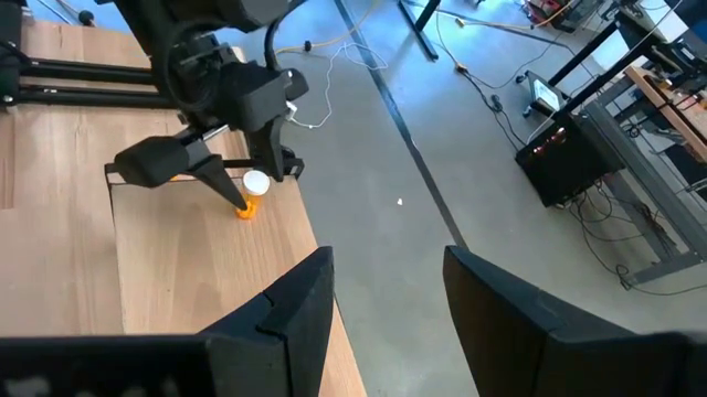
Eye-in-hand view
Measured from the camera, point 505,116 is 293.5 centimetres away.
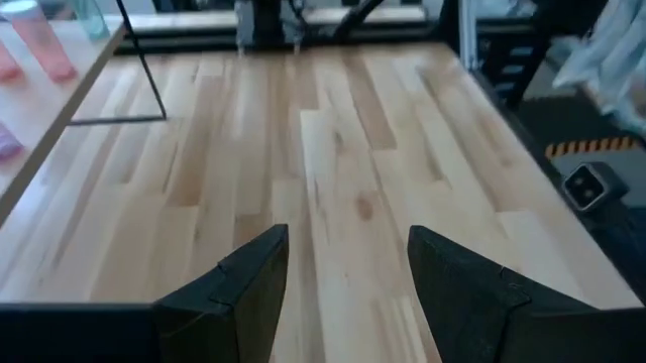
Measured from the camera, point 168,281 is 33.1 centimetres away.
